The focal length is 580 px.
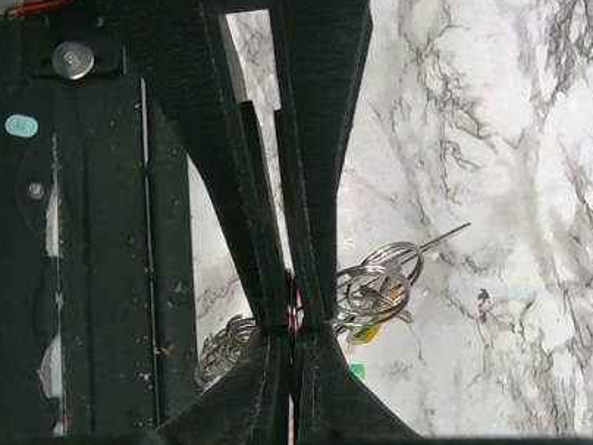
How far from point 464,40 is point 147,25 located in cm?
41.4

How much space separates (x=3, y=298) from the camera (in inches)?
16.02

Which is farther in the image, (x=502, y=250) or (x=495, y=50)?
(x=495, y=50)

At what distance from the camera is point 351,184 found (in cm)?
43.1

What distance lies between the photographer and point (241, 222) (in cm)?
11.3

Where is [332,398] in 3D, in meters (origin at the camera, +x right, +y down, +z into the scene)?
(0.006, 0.028, 0.088)

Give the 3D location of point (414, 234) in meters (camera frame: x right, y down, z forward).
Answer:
(0.088, 0.009, 0.424)

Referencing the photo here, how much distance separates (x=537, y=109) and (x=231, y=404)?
1.404ft

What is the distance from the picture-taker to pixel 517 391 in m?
0.400

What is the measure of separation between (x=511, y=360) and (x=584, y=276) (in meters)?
0.086

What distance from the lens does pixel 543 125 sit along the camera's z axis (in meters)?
0.444

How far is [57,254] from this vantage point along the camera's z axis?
41.4cm

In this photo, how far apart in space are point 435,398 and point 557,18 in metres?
0.319

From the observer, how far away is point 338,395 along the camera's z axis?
90mm

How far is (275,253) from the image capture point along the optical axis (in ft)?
0.393

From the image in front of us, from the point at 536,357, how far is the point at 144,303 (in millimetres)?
286

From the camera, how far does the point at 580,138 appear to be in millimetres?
443

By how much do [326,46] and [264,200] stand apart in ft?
0.109

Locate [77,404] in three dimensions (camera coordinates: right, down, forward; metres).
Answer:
(-0.151, 0.125, 0.394)

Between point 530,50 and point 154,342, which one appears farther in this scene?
point 530,50

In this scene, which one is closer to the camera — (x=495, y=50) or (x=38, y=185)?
(x=38, y=185)
